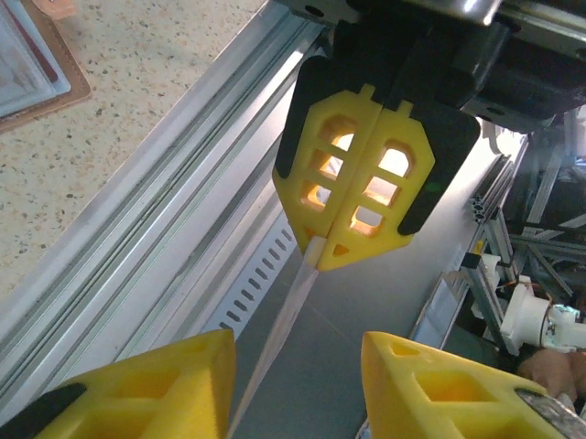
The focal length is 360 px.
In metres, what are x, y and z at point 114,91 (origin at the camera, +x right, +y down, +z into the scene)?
(-0.111, -0.080, 0.221)

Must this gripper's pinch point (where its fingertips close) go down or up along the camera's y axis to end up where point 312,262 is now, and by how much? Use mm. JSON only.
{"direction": "up", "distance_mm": 20}

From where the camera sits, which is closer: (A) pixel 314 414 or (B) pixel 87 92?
(B) pixel 87 92

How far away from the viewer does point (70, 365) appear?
0.227 metres

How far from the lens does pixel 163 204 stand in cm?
25.2

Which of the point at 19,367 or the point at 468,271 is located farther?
the point at 468,271

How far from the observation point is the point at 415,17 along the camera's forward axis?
8.7 centimetres

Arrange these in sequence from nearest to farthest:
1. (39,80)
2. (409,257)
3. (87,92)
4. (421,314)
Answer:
(39,80) → (87,92) → (409,257) → (421,314)

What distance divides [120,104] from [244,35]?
0.368 ft

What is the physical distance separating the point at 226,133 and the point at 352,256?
0.620 feet

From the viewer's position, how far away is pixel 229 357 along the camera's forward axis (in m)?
0.086

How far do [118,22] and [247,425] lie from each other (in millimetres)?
353

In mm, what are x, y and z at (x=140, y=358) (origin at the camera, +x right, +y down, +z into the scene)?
(-31, 29, 72)

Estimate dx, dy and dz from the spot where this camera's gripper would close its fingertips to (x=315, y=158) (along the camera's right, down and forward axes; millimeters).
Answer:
(6, -53, 18)

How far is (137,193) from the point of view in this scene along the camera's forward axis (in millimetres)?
239

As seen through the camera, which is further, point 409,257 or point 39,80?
point 409,257

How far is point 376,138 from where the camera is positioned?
9.9 cm

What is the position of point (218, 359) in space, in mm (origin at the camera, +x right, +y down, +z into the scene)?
(-16, 30, 76)

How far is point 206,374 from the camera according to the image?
0.067 m

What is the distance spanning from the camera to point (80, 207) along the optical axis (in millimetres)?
217

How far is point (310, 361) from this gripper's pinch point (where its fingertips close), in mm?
321

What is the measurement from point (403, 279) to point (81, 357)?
0.388 meters

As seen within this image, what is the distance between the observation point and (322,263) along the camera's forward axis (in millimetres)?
123

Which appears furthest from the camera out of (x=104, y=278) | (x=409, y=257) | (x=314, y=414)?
(x=409, y=257)

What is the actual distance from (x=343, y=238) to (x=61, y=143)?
18.3 cm

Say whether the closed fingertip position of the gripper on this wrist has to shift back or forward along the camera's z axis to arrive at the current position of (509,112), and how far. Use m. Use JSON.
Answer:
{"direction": "forward", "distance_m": 0.031}

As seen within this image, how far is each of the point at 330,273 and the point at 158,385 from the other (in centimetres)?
32.7
